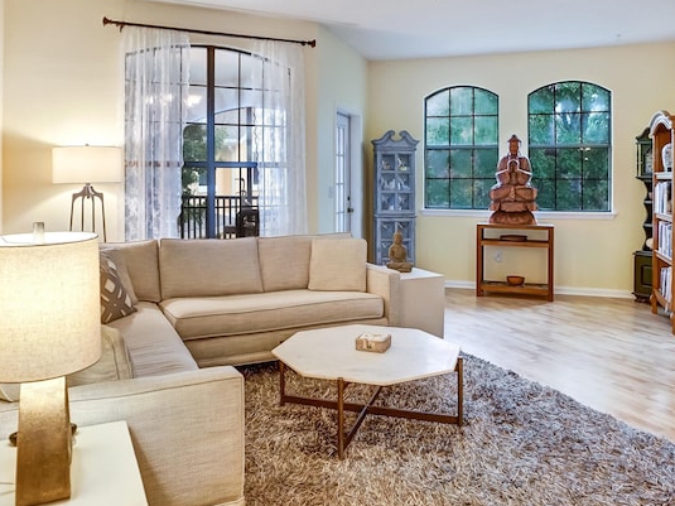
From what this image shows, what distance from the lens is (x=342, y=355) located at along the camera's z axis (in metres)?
2.72

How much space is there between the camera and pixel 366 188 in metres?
6.98

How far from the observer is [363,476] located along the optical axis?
2266 millimetres

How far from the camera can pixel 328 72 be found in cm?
570

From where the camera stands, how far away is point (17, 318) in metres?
1.17

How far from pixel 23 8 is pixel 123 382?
3.95 m

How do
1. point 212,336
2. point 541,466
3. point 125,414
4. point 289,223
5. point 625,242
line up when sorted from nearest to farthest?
point 125,414 → point 541,466 → point 212,336 → point 289,223 → point 625,242

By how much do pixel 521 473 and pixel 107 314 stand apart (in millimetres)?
2202

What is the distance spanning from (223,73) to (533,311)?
12.4 ft

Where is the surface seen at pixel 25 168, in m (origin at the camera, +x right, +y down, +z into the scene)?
(-2.46, -0.67, 4.38)

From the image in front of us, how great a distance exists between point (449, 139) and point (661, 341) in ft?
11.2

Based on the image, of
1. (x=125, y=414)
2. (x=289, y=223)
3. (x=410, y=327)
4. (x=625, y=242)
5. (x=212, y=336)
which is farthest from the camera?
(x=625, y=242)

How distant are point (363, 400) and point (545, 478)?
107 centimetres

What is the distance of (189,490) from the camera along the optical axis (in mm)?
1644

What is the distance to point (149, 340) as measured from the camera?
2753mm

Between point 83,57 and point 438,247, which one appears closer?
point 83,57

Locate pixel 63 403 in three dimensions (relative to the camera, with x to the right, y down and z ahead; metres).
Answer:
(-0.63, 0.35, 1.28)

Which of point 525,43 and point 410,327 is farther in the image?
point 525,43

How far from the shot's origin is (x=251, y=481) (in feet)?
7.22

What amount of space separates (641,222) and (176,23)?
5.22 meters

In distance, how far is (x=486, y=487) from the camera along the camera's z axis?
218cm

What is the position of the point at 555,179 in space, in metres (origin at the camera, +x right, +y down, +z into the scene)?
(2.53, -0.85, 6.57)

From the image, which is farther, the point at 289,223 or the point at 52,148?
the point at 289,223
